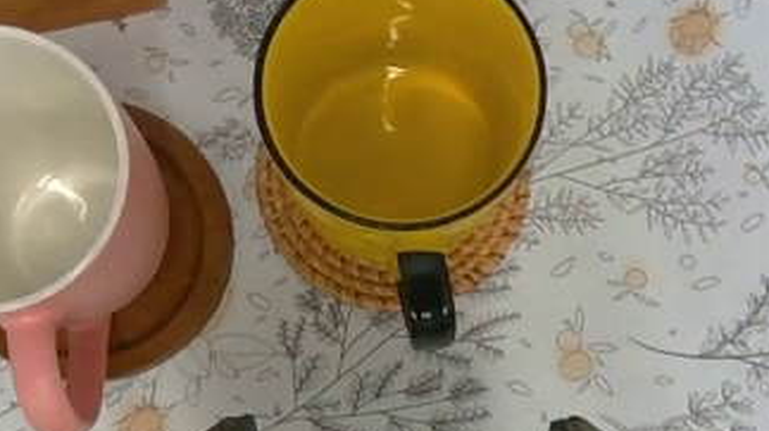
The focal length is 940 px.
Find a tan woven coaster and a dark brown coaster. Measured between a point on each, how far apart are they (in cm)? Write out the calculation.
Tan woven coaster: pixel (358, 282), depth ~ 36.1 cm
Dark brown coaster: pixel (172, 310), depth ~ 35.3 cm
Gap in the image plane ~ 7.1 cm
Depth gap = 36.1 - 35.3 = 0.8 cm
Total distance = sqrt(gap in the image plane**2 + depth gap**2) = sqrt(7.1**2 + 0.8**2) = 7.1 cm
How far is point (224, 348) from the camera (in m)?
0.362
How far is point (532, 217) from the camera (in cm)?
37.2
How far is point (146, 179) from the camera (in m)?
0.280
